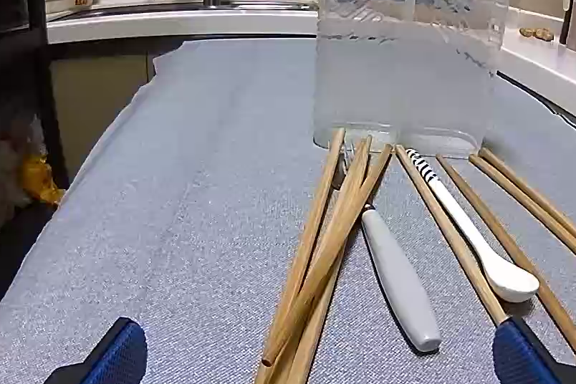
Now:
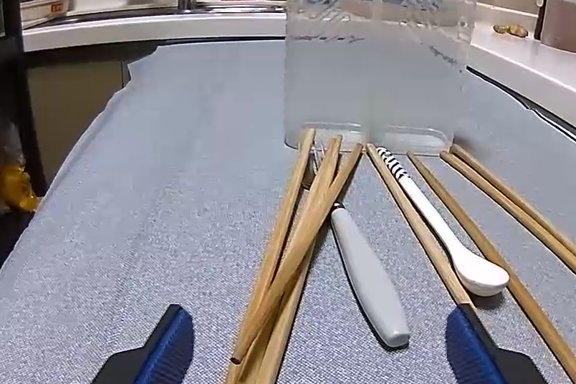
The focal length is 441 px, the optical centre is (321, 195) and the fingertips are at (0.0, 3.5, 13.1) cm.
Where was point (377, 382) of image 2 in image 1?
out of view
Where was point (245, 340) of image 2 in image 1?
[276, 342]
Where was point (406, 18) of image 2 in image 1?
[438, 20]
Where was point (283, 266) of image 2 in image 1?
[313, 267]
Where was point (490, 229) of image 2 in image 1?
[519, 235]
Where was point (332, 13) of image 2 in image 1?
[363, 13]
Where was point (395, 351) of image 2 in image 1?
[425, 356]
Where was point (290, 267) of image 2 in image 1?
[321, 268]
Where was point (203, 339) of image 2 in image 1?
[231, 339]
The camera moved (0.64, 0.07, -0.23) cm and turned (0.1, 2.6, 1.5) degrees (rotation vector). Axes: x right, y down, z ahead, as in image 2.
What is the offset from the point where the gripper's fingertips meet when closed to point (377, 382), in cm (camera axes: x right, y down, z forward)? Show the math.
Same point in image 1: out of view, so can't triangulate
Depth ~ 15.9 cm
Right of the camera ~ 2.1 cm
Down from the camera ~ 7.2 cm
From the fingertips = (right, down, depth) - fingertips = (2.1, 7.2, 15.9) - (0.0, 3.5, 13.1) = (2.1, 3.7, 2.8) cm
Would closing now pinch that exact spot? no
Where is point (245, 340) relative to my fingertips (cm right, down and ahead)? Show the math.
Same point in image 1: (276, 342)
Lens distortion: too large to triangulate
Depth ~ 16.1 cm
Right of the camera ~ -2.9 cm
Down from the camera ~ 5.6 cm
From the fingertips = (right, down, depth) - fingertips = (-2.9, 5.6, 16.1) - (0.0, 3.5, 13.1) = (-2.9, 2.1, 3.0) cm
Would closing now pinch that exact spot? no
